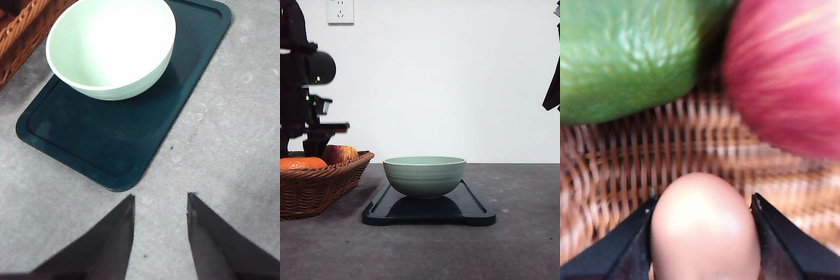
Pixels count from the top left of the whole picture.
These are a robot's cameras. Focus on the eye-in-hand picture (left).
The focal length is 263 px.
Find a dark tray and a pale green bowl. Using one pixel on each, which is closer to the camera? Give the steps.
Dark tray: at (103, 141), depth: about 28.6 cm
Pale green bowl: at (110, 47), depth: about 31.8 cm
Comparison: 28.6 < 31.8
Answer: dark tray
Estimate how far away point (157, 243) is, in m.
0.240
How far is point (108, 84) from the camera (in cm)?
30.6
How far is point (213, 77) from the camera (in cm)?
30.4
